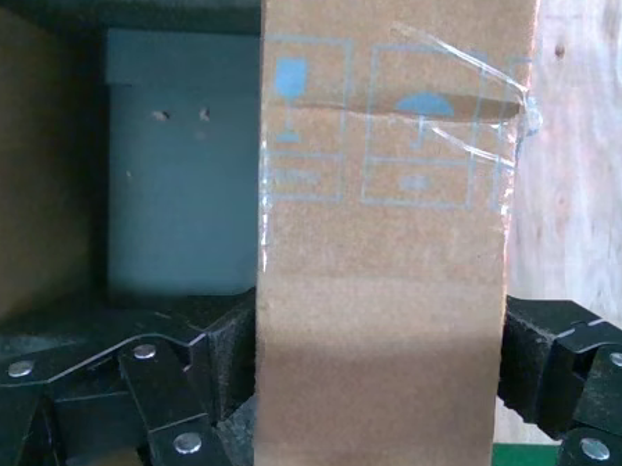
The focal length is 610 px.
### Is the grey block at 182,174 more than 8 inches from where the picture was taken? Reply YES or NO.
YES

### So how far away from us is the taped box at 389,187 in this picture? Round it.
12 centimetres

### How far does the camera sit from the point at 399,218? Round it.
12 centimetres

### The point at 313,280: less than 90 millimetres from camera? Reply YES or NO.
NO

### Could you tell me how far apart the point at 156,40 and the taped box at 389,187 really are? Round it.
37 centimetres

